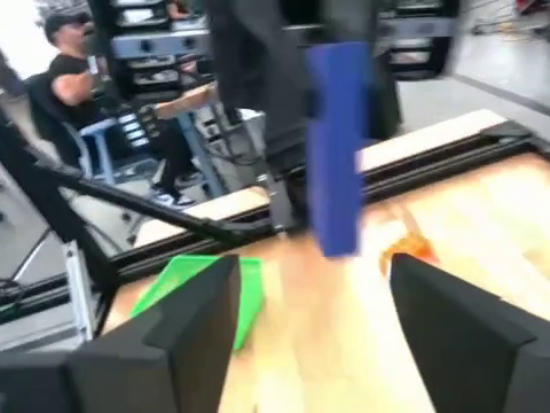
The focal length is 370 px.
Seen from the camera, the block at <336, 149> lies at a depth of 13 cm.
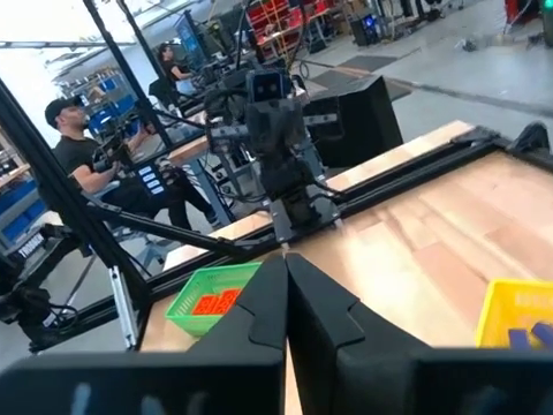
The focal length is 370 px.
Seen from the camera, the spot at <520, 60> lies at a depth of 318 cm.
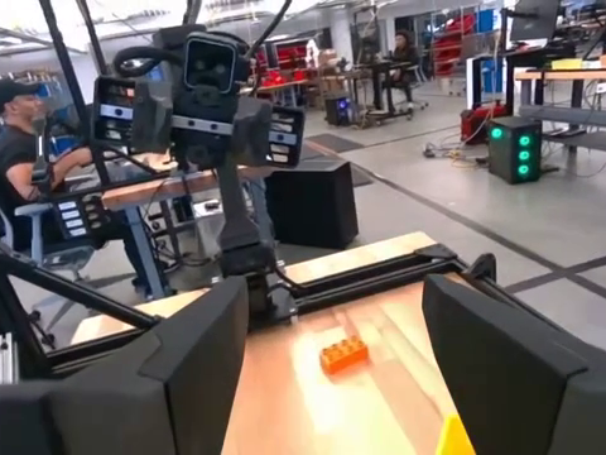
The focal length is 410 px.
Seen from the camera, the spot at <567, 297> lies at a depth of 187 cm.
